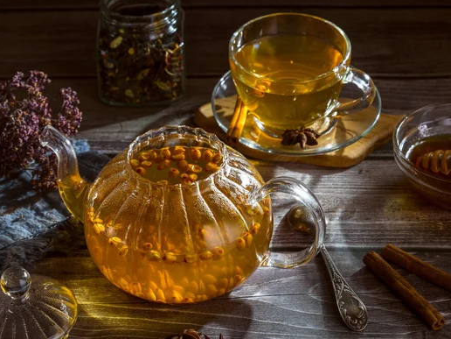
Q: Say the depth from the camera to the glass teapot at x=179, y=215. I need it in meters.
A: It's 0.92 meters away.
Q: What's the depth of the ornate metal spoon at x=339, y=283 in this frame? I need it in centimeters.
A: Maybe 97 centimeters.
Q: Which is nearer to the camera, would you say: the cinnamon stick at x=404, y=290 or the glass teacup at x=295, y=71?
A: The cinnamon stick, by the look of it.
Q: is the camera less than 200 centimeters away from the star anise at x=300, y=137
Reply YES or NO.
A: YES
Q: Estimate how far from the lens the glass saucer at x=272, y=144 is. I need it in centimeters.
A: Looks like 109 centimeters.
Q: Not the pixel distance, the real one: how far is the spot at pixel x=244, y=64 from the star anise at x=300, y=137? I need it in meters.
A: The distance is about 0.08 meters.
